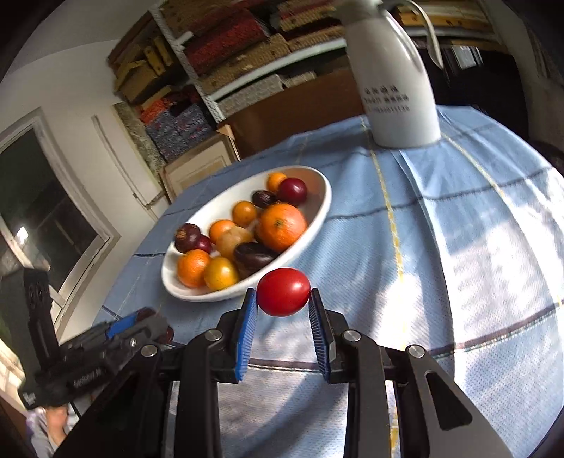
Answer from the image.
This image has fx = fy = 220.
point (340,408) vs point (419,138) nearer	Point (340,408)
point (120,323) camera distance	158mm
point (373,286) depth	165mm
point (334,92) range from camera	888mm
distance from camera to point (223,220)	284mm
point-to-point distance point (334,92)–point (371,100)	791mm
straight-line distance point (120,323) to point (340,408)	207mm
